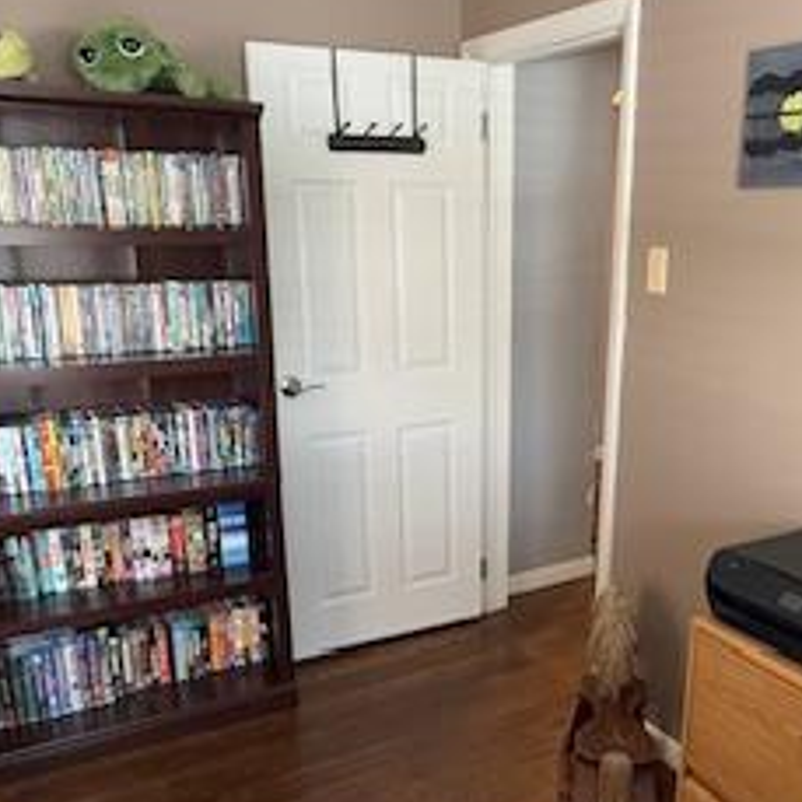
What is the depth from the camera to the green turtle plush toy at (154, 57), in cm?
228.9
